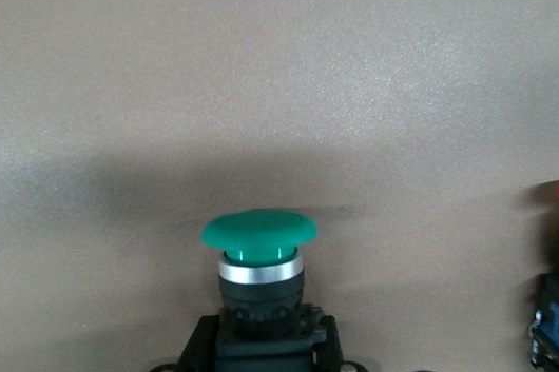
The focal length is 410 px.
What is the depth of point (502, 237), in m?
0.155
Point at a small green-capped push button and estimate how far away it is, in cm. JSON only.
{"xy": [254, 237], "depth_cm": 12.9}
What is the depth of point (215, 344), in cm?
13.3
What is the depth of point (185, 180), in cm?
15.2
